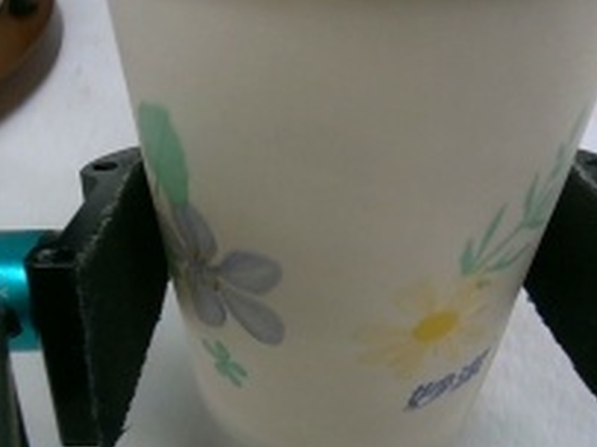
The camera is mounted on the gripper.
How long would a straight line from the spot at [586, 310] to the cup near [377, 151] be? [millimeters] 41 mm
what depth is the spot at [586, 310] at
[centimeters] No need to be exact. 8 cm
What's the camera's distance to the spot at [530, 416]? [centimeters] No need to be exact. 12 cm
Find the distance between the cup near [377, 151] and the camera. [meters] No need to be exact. 0.06 m
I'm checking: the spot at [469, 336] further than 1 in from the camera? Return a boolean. true
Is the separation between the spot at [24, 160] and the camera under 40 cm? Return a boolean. true
